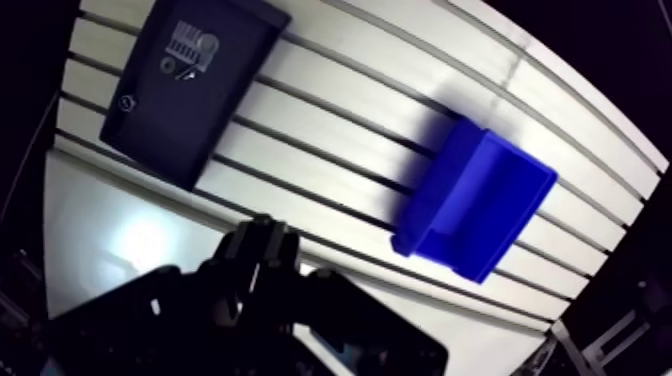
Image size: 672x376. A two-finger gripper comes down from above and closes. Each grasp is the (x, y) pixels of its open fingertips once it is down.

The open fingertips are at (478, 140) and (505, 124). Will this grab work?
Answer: No

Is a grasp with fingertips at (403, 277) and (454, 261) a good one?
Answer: No

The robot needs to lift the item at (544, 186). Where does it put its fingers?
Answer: [[412, 186], [452, 204]]

